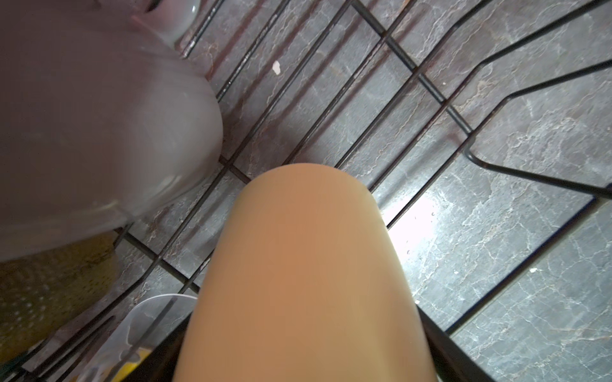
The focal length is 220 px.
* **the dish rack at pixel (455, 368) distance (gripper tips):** 2.2 in
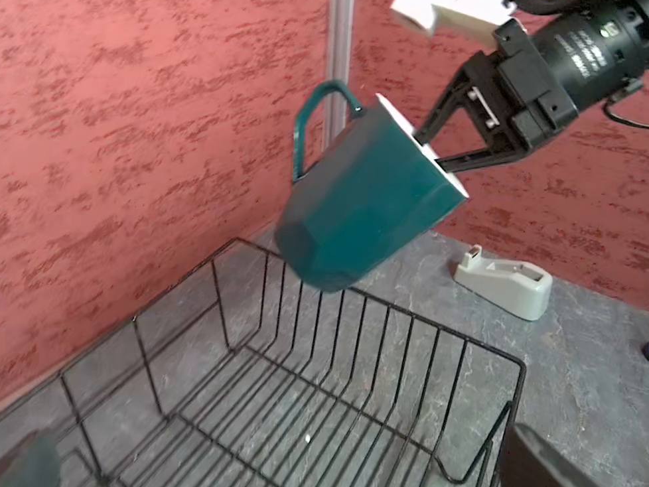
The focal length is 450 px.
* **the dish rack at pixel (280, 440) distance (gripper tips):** 15.6 in
